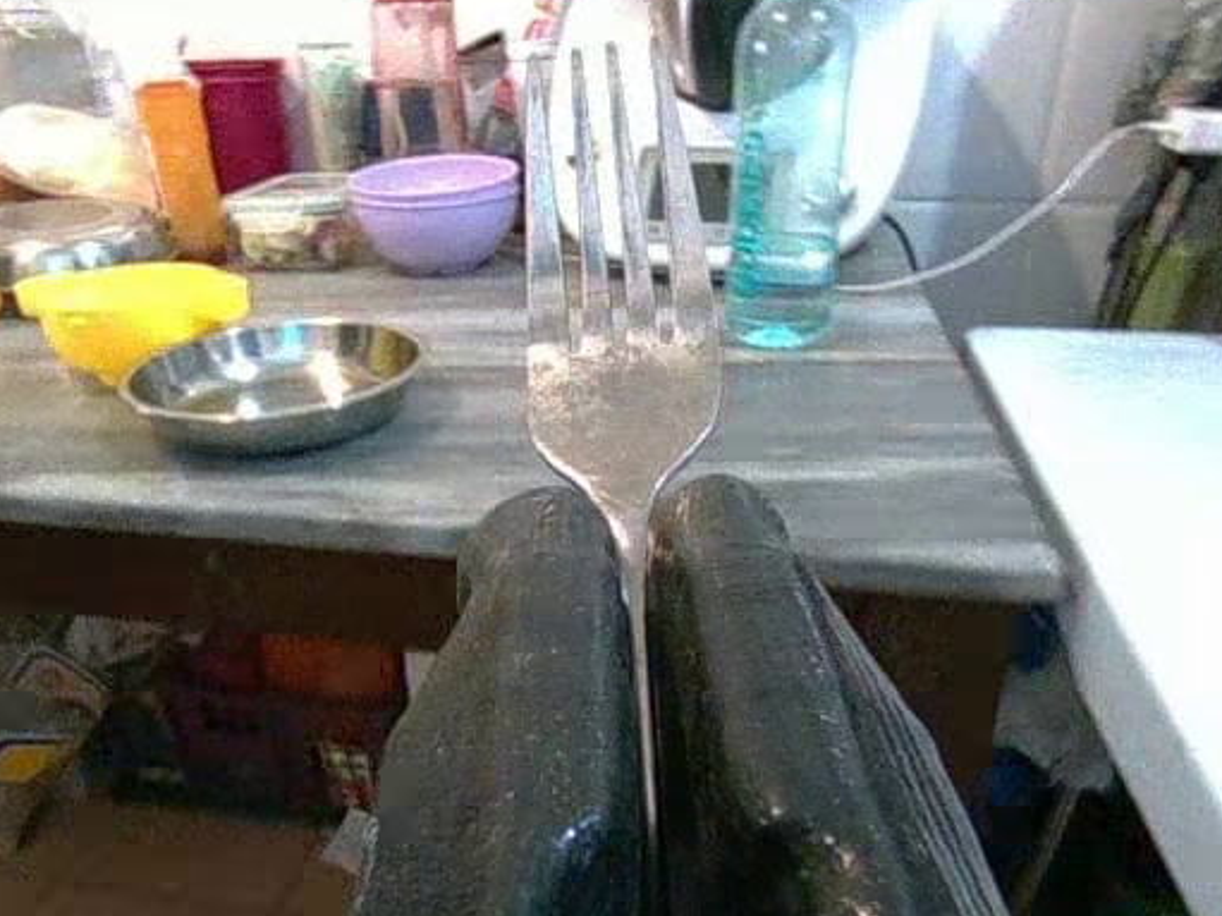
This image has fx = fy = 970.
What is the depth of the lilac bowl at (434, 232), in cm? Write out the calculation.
True size ≈ 11.5 cm
Opposite edges: (369, 237), (509, 227)
Apparent size = √((509 − 369)² + (237 − 227)²) = 140 px
Distance = focal length × true size / apparent size = 970 × 11.5 / 140 = 79.7 cm
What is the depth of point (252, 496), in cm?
44.0
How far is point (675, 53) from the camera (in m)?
0.774
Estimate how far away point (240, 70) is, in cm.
99.3
